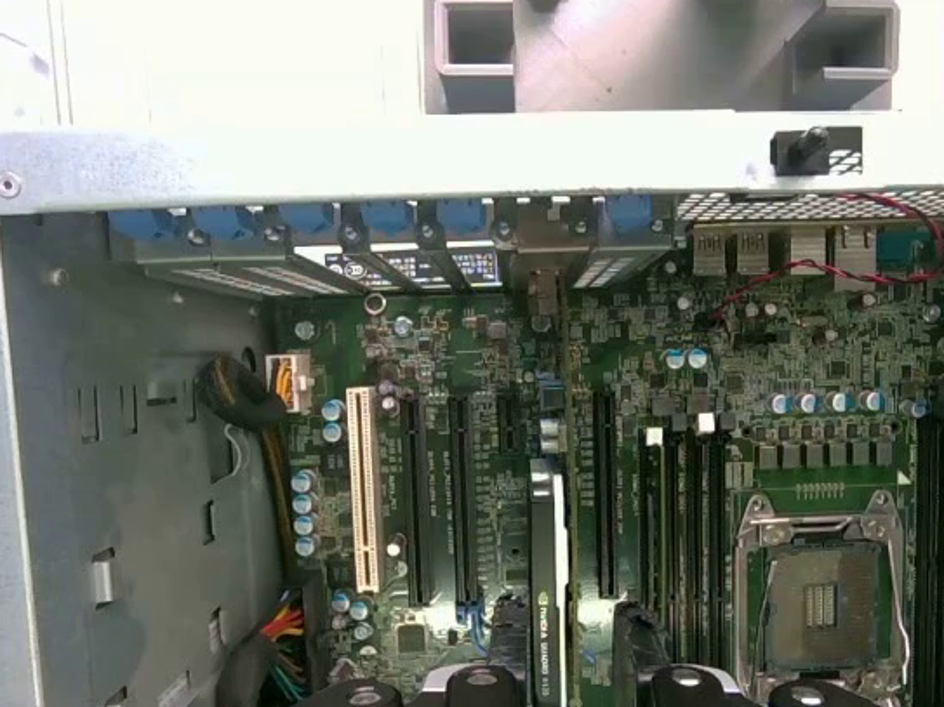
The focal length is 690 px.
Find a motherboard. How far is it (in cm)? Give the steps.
Position in the image: (767, 414)
Edge pixels: (326, 577), (940, 472)
Span in pixels = sqrt((940 - 326)^2 + (577 - 472)^2) = 623 px
Actual span: about 27.3 cm
Distance = focal length * actual span / span in pixels = 690 * 27.3 / 623 = 30.2 cm
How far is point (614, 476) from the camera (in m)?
0.29
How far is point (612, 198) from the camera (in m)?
0.17
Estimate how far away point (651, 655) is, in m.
0.12
